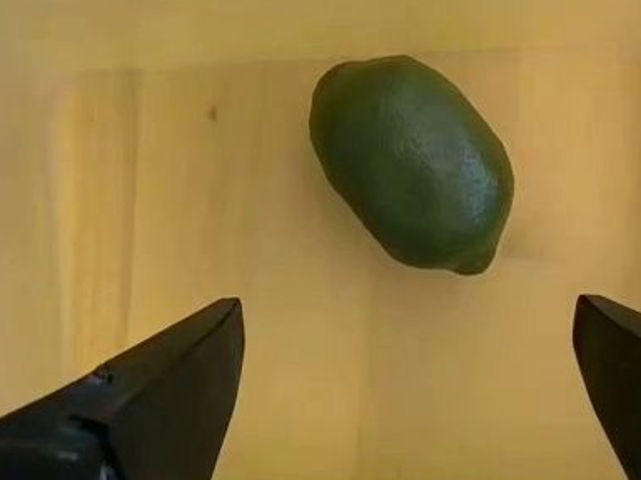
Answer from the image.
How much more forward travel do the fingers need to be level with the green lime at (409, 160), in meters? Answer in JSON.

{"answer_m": 0.057}

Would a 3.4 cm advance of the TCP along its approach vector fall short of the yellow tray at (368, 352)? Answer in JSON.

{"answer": true}

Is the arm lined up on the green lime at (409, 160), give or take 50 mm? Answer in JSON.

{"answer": true}

